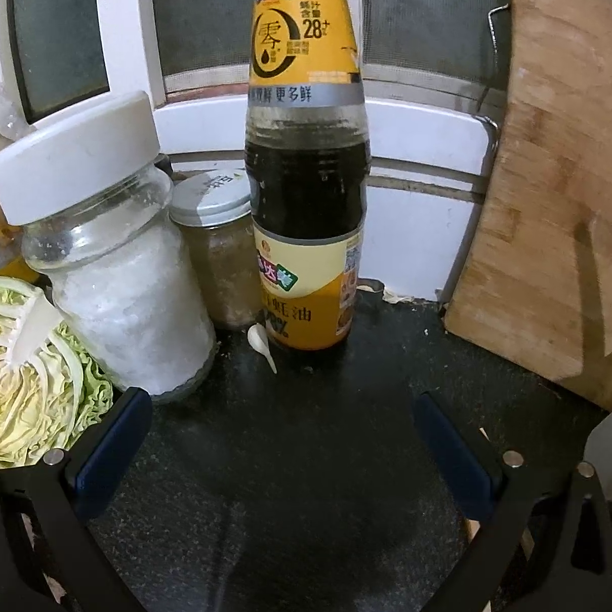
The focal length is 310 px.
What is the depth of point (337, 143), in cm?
11.0
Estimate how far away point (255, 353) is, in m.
0.22
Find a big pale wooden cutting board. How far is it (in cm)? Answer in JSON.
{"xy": [529, 303], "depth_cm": 16.0}
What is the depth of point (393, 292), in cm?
24.1
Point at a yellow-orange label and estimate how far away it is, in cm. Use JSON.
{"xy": [307, 279], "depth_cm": 15.4}
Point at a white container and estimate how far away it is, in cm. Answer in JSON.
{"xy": [81, 185], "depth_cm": 8.3}
